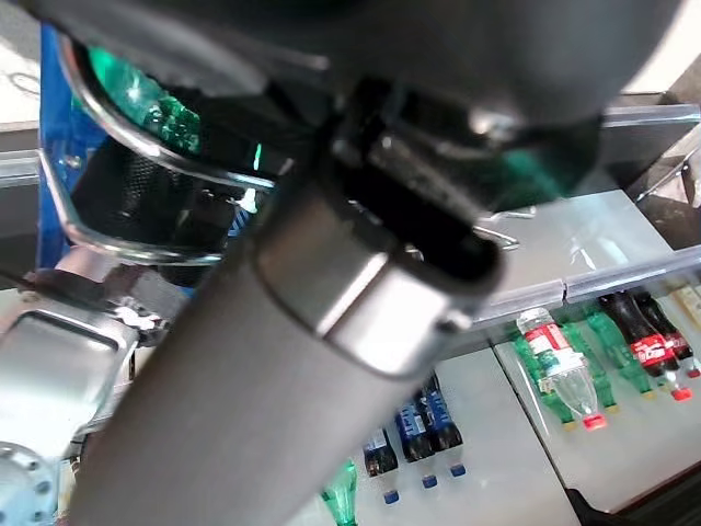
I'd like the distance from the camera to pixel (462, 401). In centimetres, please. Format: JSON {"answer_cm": 76.9}
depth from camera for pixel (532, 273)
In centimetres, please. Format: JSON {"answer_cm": 94.9}
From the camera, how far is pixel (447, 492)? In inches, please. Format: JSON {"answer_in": 26.3}
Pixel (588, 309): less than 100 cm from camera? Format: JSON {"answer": true}
